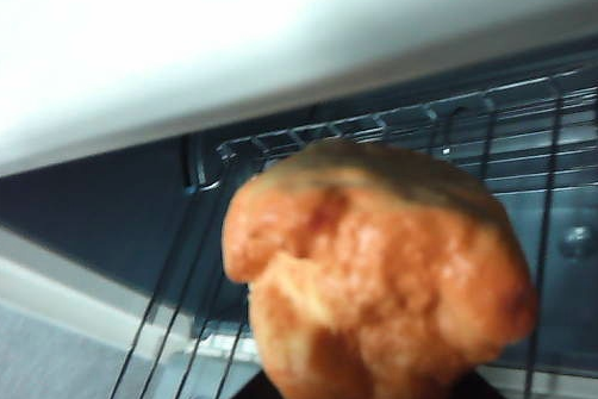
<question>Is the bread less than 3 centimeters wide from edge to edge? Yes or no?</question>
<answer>no</answer>
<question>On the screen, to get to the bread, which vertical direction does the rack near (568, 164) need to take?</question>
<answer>down</answer>
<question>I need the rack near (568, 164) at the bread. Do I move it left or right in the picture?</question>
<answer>left</answer>
